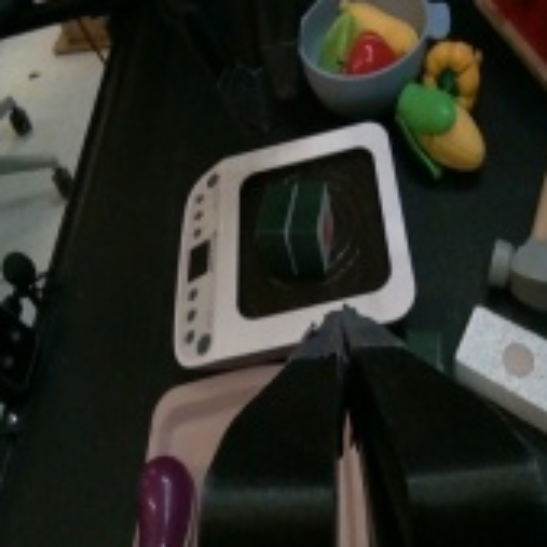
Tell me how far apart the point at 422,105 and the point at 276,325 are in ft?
0.612

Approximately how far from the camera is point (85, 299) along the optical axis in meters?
0.466

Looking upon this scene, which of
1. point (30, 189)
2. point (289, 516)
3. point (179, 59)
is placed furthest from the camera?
point (30, 189)

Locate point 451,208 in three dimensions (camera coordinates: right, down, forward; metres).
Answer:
(0.148, -0.040, 0.411)

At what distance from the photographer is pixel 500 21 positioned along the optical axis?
486 mm

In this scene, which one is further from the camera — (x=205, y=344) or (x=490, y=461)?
(x=205, y=344)

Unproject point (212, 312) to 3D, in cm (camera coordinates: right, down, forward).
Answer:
(-4.5, 2.2, 38.1)

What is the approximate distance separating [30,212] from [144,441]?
69.29 inches

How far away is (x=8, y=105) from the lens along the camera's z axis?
2.147 meters

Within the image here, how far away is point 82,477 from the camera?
1.245ft

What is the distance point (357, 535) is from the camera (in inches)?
12.03

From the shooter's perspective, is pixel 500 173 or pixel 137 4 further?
pixel 137 4

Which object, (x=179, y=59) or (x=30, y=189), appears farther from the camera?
(x=30, y=189)

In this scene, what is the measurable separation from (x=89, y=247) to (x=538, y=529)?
48.2 centimetres

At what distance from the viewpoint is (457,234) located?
396 millimetres

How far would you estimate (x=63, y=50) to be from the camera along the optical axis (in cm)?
245.1

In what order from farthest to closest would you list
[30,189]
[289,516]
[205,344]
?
[30,189], [205,344], [289,516]

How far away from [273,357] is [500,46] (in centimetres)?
34.2

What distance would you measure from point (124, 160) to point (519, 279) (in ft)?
1.322

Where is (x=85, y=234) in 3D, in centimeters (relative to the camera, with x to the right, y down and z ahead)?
(-18.1, -2.8, 51.0)

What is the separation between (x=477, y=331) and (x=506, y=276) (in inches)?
1.72

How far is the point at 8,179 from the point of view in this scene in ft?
6.773

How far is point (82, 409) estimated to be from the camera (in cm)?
40.9
